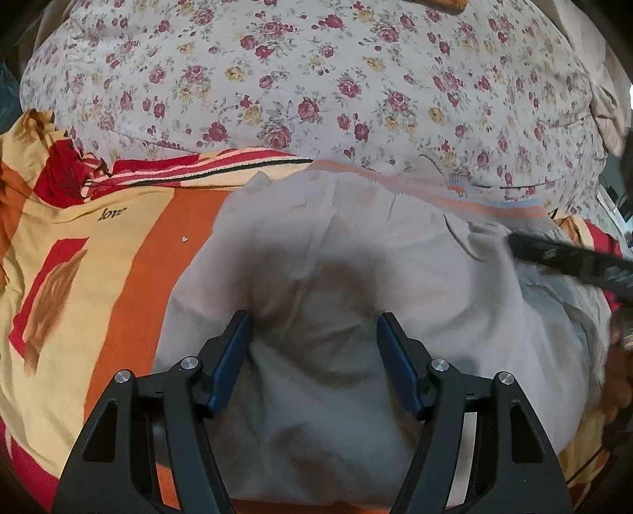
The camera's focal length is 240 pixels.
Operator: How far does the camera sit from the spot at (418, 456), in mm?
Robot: 42
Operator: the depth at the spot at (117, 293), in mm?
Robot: 139
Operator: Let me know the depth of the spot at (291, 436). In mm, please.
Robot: 87
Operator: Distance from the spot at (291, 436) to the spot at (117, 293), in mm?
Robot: 157
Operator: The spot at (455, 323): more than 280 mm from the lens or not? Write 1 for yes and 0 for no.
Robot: 0
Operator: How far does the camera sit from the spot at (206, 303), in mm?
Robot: 120
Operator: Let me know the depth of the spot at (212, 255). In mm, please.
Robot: 131
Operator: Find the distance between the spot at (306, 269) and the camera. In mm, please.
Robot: 127
